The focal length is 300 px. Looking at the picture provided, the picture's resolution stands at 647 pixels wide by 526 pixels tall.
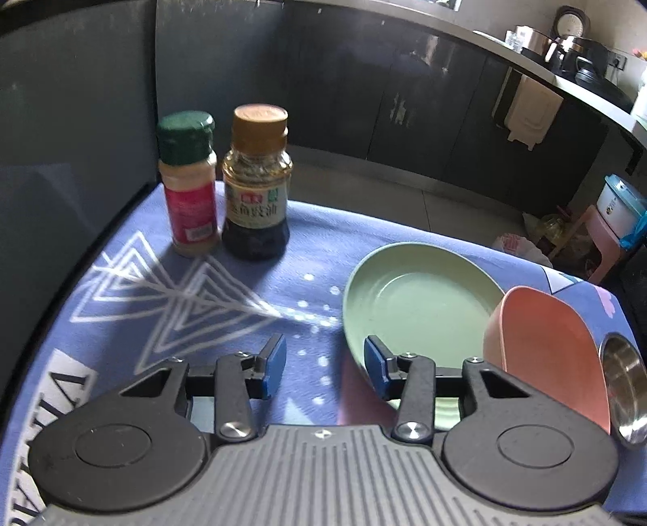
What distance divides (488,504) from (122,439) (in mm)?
76

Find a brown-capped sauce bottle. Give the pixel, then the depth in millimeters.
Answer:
(257,186), 177 millimeters

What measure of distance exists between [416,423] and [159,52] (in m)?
0.50

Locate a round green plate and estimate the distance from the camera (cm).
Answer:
[421, 304], 21.2 cm

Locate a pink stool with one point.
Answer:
[607,243]

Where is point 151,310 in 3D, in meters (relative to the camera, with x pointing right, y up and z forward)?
(-0.111, -0.025, 0.171)

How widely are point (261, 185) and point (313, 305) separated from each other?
83 millimetres

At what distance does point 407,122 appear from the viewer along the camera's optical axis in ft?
3.57

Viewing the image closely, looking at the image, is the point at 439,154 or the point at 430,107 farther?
the point at 439,154

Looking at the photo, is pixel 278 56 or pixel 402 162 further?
pixel 402 162

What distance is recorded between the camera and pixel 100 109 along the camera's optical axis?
252 mm

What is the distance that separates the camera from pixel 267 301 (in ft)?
0.63

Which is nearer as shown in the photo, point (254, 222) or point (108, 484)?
point (108, 484)

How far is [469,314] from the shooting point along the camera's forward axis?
21.2cm

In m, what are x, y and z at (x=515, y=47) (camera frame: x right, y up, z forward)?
(0.842, 0.985, 0.845)

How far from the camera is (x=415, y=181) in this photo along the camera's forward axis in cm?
128.2

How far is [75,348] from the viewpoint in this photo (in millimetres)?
137

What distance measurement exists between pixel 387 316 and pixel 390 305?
0.40 inches

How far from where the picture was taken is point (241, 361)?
0.325 feet

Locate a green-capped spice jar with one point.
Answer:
(188,186)

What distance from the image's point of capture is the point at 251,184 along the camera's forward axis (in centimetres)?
17.6
